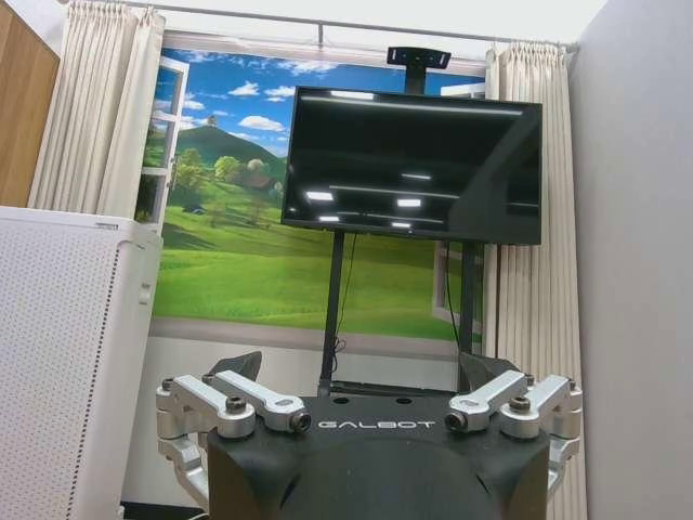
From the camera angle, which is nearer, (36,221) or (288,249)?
(36,221)

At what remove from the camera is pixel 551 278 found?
5.447 feet

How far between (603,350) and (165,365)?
1677 mm

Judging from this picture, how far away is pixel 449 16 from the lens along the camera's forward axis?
1.910 m

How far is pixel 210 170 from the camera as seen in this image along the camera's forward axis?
6.049ft

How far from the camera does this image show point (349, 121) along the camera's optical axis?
162.3cm

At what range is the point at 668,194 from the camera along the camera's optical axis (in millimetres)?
1301

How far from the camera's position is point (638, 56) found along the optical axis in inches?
58.71

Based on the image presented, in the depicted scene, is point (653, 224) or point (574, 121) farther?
point (574, 121)

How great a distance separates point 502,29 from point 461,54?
205mm

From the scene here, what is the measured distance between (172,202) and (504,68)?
61.32 inches

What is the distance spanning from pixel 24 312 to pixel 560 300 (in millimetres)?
1841

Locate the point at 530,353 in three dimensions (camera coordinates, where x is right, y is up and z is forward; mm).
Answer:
(723, -345, 1606)

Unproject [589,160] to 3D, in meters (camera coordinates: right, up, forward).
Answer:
(1.023, 0.420, 1.722)

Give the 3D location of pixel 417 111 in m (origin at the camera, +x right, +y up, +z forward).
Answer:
(0.297, 0.587, 1.629)

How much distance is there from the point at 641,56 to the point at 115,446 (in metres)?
2.226

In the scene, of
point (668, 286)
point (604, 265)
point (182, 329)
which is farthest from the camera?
point (182, 329)

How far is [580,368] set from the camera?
64.56 inches

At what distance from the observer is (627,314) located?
1.423m

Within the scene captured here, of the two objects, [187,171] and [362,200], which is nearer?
[362,200]

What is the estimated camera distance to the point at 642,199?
1.408 metres

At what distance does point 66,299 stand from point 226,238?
668 millimetres

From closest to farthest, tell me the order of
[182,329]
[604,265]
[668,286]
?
[668,286]
[604,265]
[182,329]
